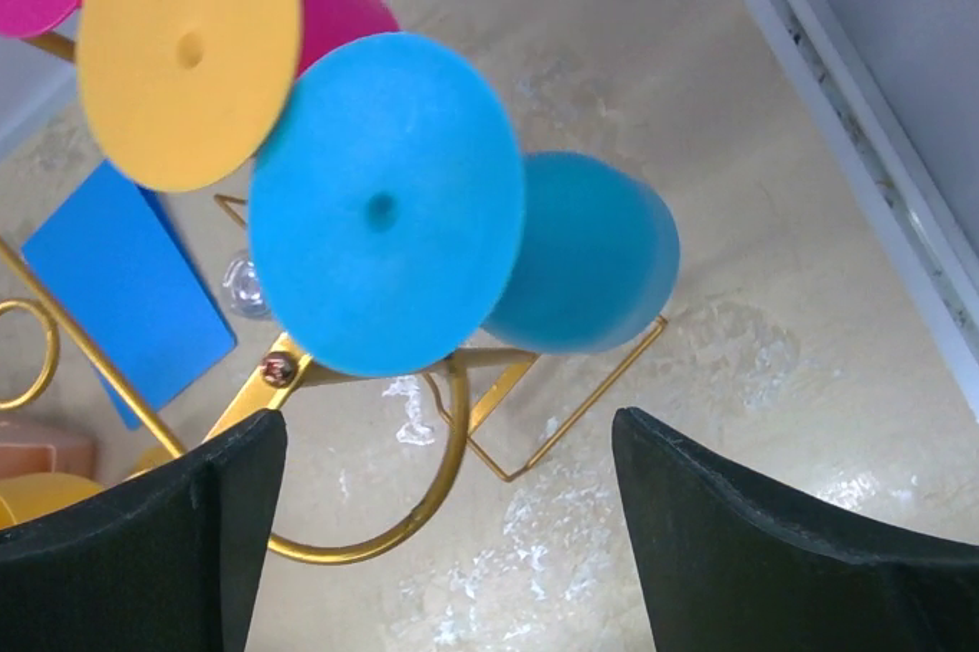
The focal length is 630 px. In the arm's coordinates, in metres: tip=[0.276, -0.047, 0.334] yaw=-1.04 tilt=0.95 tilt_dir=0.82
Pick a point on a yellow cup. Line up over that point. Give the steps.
Yellow cup: at (2, 503)
Where the gripper would land: (618, 375)
Error right in the image ≈ -0.407 m
Error up in the image ≈ -0.091 m
Image right, in the arm's axes = (cos(yaw), sin(yaw)) = (cos(-1.04), sin(-1.04)) = (0.506, -0.862)
Image up, in the arm's axes = (-sin(yaw), cos(yaw)) = (0.862, 0.506)
Move = error right × image right + error up × image up = -0.407 × (0.506, -0.862) + (-0.091) × (0.862, 0.506) = (-0.284, 0.305) m
New position = tip + move = (0.276, -0.047) + (-0.284, 0.305) = (-0.008, 0.258) m
Distance to move = √((-0.284)² + 0.305²) = 0.417 m
Lined up already (within 0.02 m)? 0.417 ≥ 0.02, so no
